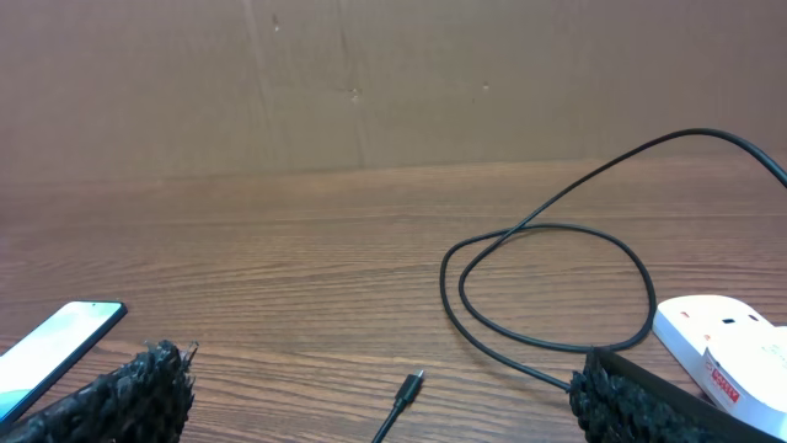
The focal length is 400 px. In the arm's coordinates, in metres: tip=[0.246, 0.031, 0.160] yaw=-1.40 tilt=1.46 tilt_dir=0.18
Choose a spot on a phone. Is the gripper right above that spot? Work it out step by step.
Phone: pixel (39, 358)
Going straight down, the gripper lands: below the picture
Gap right in the picture ≈ -0.333 m
Gap up in the picture ≈ 0.172 m
Picture right, in the arm's axes = (cos(yaw), sin(yaw)) = (cos(-1.40), sin(-1.40)) = (0.170, -0.985)
Picture up, in the arm's axes = (-sin(yaw), cos(yaw)) = (0.985, 0.170)
Move = gap right × picture right + gap up × picture up = -0.333 × (0.170, -0.985) + 0.172 × (0.985, 0.170) = (0.113, 0.357) m
New position = tip + move = (0.246, 0.031) + (0.113, 0.357) = (0.359, 0.388) m
Length of the move = √(0.113² + 0.357²) = 0.374 m
Lined up (within 0.02 m)? 0.374 ≥ 0.02, so no
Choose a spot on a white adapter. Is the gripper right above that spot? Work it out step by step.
White adapter: pixel (722, 340)
Going straight down, the gripper lands: below the picture
Gap right in the picture ≈ 0.197 m
Gap up in the picture ≈ 0.113 m
Picture right, in the arm's axes = (cos(yaw), sin(yaw)) = (cos(-1.40), sin(-1.40)) = (0.170, -0.985)
Picture up, in the arm's axes = (-sin(yaw), cos(yaw)) = (0.985, 0.170)
Move = gap right × picture right + gap up × picture up = 0.197 × (0.170, -0.985) + 0.113 × (0.985, 0.170) = (0.145, -0.175) m
New position = tip + move = (0.246, 0.031) + (0.145, -0.175) = (0.391, -0.144) m
Length of the move = √(0.145² + (-0.175)²) = 0.227 m
Lined up (within 0.02 m)? 0.227 ≥ 0.02, so no
